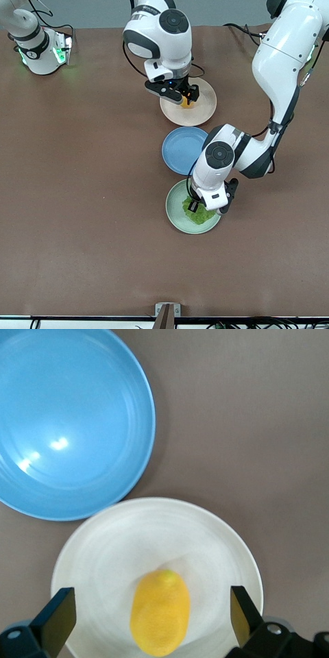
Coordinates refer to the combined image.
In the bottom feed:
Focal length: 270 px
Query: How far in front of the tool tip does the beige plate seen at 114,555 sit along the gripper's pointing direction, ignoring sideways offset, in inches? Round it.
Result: 5 inches
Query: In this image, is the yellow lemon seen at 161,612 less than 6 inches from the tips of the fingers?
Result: yes
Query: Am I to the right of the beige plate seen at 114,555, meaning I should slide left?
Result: yes
